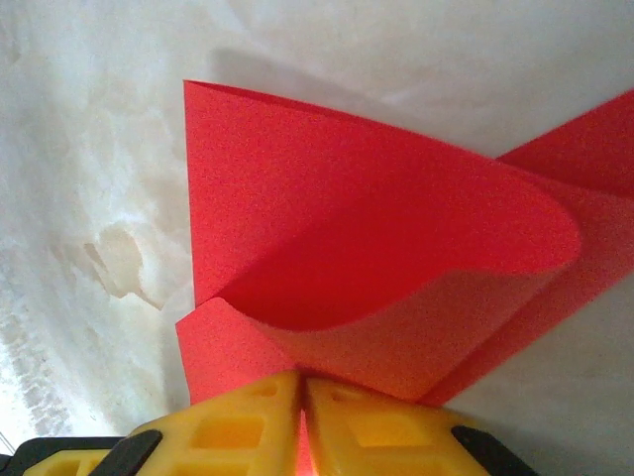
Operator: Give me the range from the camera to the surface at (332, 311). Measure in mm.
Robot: 77
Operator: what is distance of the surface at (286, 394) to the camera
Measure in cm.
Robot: 7.6
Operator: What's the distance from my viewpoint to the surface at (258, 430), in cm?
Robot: 7.0
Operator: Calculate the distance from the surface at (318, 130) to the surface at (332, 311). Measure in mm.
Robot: 35
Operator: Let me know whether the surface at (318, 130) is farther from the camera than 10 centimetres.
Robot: No.
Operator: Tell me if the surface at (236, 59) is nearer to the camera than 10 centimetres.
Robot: Yes.
